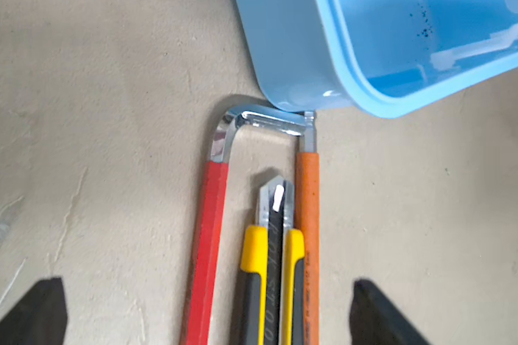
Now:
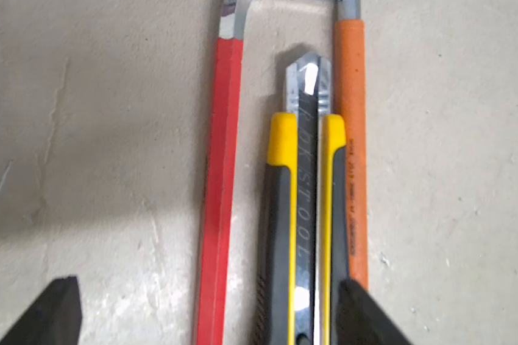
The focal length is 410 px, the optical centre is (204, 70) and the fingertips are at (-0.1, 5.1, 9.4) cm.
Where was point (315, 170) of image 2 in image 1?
[279, 277]
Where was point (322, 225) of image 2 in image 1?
[284, 327]
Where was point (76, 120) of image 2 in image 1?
[86, 223]
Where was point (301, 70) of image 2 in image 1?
[271, 191]
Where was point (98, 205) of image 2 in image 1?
[96, 303]
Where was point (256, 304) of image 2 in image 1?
out of view
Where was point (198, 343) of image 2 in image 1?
out of view
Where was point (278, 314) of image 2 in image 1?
out of view
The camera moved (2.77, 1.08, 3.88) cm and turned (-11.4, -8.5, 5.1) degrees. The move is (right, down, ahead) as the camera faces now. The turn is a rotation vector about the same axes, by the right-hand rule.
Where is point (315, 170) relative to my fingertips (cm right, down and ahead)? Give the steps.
Same point in image 1: (279, 277)
Lens distortion: small
With the camera's turn undone = (279, 277) rotated by (11.4, 8.5, -5.1) degrees = (350, 179)
Shift in x = 350 - 315 = 35 px
Pixels from centre = 350 - 204 = 146 px
Depth = (focal length · move right - pixels from centre · move ahead) / shift = (410 · 2.77 - 146 · 3.88) / 35 = (1135.7 - 566.48) / 35 = 569.22 / 35 = 16.3 cm
Right of the camera ≈ 4.5 cm
Down from the camera ≈ 3.7 cm
From the fingertips = (right, down, depth) - fingertips = (4.5, 3.7, 16.3) - (-0.1, 5.1, 9.4) = (4.6, -1.4, 6.9) cm
Between the fingers? no
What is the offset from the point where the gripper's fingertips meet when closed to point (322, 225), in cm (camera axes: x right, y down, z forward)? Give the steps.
Same point in image 1: (284, 327)
Lens distortion: small
With the camera's turn undone = (284, 327) rotated by (11.4, 8.5, -5.1) degrees = (357, 223)
Shift in x = 357 - 322 = 35 px
Pixels from centre = 357 - 204 = 153 px
Depth = (focal length · move right - pixels from centre · move ahead) / shift = (410 · 2.77 - 153 · 3.88) / 35 = (1135.7 - 593.64) / 35 = 542.06 / 35 = 15.5 cm
Right of the camera ≈ 4.5 cm
Down from the camera ≈ 5.5 cm
From the fingertips = (right, down, depth) - fingertips = (4.5, 5.5, 15.5) - (-0.1, 5.1, 9.4) = (4.6, 0.4, 6.1) cm
Between the fingers? no
